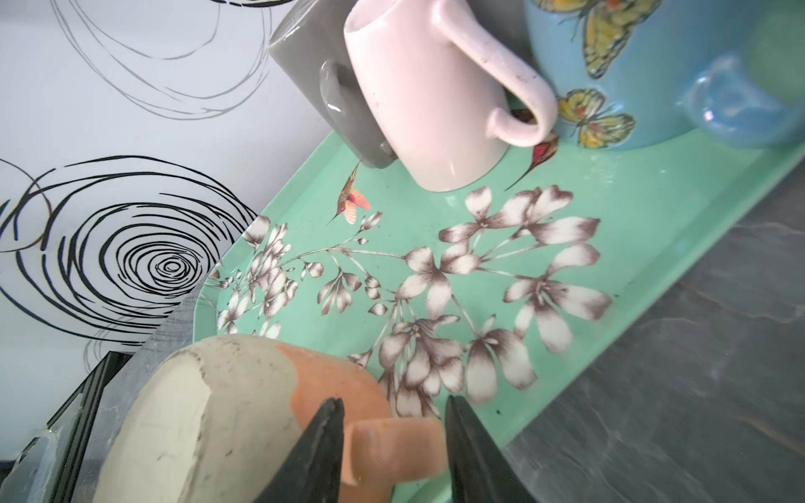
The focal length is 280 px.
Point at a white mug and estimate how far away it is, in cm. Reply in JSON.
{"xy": [429, 61], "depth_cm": 13.7}
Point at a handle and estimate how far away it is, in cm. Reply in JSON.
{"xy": [454, 19], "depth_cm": 12.8}
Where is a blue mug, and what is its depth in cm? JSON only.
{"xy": [641, 63], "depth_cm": 11.0}
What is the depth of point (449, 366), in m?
0.15
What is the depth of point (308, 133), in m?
0.42
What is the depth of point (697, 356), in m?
0.10
